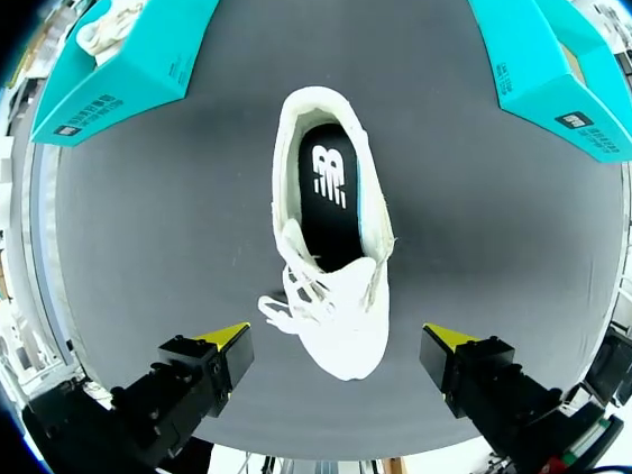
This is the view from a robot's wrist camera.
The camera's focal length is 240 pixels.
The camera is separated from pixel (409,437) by 29.8 centimetres.
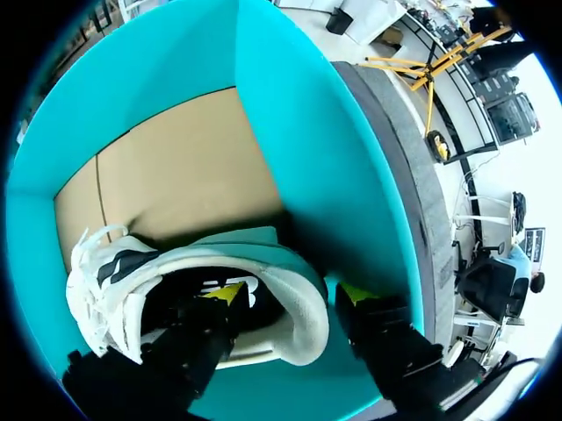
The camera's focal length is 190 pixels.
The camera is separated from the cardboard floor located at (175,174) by 15.7 centimetres.
